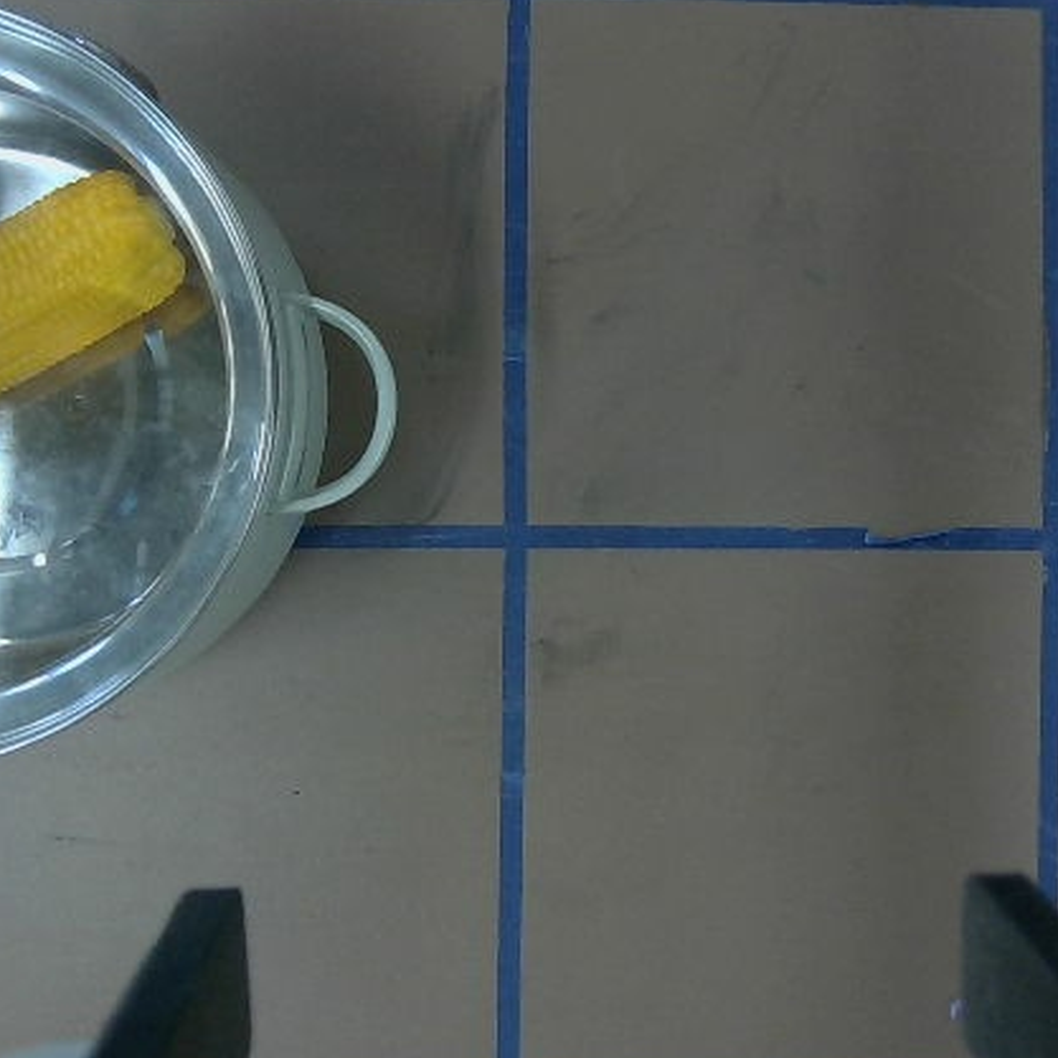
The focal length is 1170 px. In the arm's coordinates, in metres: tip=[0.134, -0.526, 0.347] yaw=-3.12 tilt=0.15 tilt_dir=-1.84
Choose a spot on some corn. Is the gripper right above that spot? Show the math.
Corn: pixel (54, 280)
Where the gripper would land: (505, 649)
Gap right in the picture ≈ -0.157 m
Gap up in the picture ≈ 0.139 m
Picture right, in the arm's axes = (cos(yaw), sin(yaw)) = (cos(-3.12), sin(-3.12)) = (-1.000, -0.022)
Picture up, in the arm's axes = (-sin(yaw), cos(yaw)) = (0.022, -1.000)
Move = gap right × picture right + gap up × picture up = -0.157 × (-1.000, -0.022) + 0.139 × (0.022, -1.000) = (0.160, -0.136) m
Target = tip + move = (0.134, -0.526) + (0.160, -0.136) = (0.294, -0.662) m
Distance to move = √(0.160² + (-0.136)²) = 0.210 m
Lined up (within 0.02 m)? 0.210 ≥ 0.02, so no
